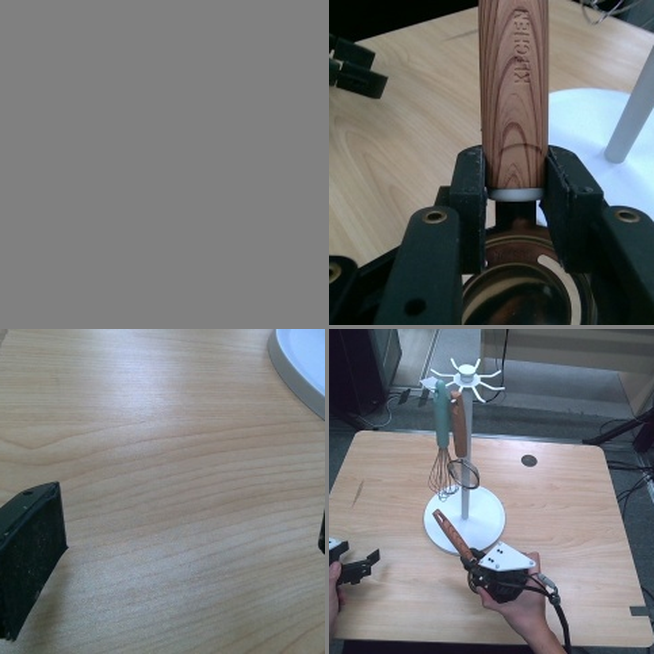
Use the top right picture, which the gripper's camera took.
(1) What's the depth to the handle @ column 513, row 81?
Solution: I'd estimate 9.3 cm.
(2) Work out how far pixel column 476, row 221 is from the camera's viewpoint.
Solution: Somewhere near 7.6 cm.
(3) Which is at a greater distance from the camera, pixel column 598, row 76 or pixel column 503, row 150?
Solution: Pixel column 598, row 76 is the more distant one.
(4) Pixel column 651, row 124 is how far from the handle @ column 513, row 81?
Solution: Looks like 25.7 cm.
(5) What depth does the camera see pixel column 454, row 190 at?
Solution: 7.6 cm, roughly.
(6) Could you estimate how far pixel column 333, row 186 is from the camera?
Solution: 24.8 cm from the camera.
